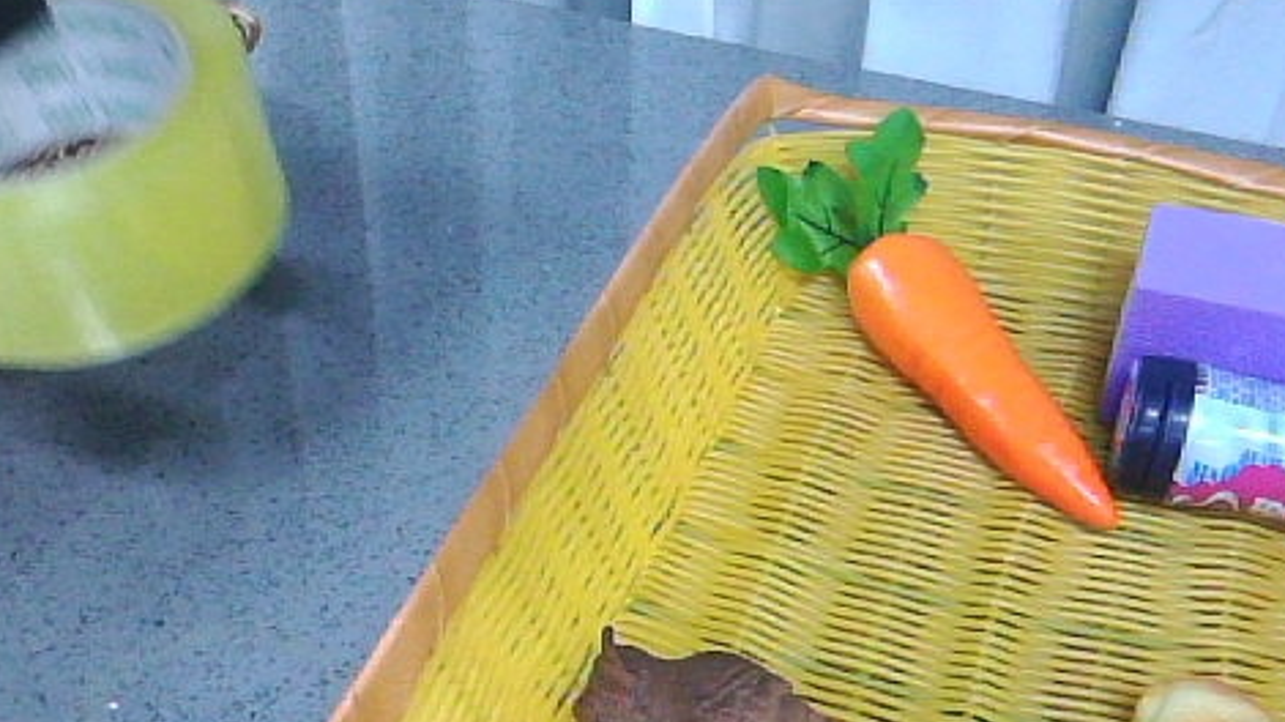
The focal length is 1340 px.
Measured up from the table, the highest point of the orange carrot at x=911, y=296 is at 5.6 cm.
